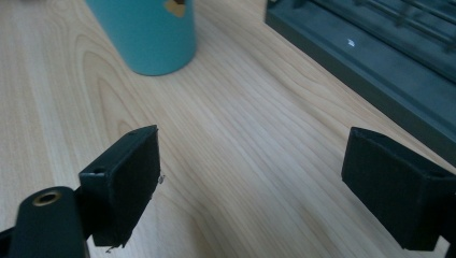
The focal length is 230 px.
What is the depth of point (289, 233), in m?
0.113
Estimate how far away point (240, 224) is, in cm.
11.7
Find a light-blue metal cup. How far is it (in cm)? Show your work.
Position in the image: (147, 26)
Edges: (109, 37), (195, 37)
Apparent span = 195 − 109 = 86 px
Real span ≈ 5.8 cm
Distance from the camera = focal length × real span / apparent span = 230 × 5.8 / 86 = 15.5 cm
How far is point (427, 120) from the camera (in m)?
0.130
